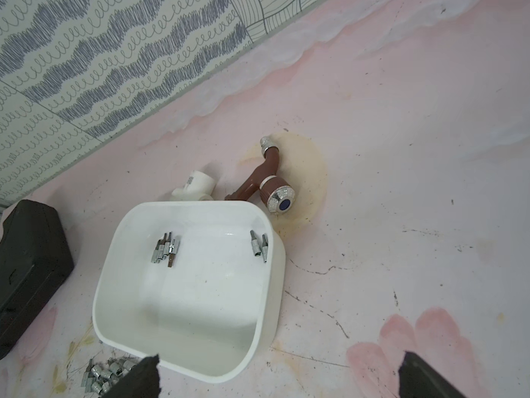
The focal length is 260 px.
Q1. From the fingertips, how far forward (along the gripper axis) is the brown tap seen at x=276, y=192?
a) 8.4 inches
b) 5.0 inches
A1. a) 8.4 inches

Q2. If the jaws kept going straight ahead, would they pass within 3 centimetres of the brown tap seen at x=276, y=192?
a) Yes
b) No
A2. a) Yes

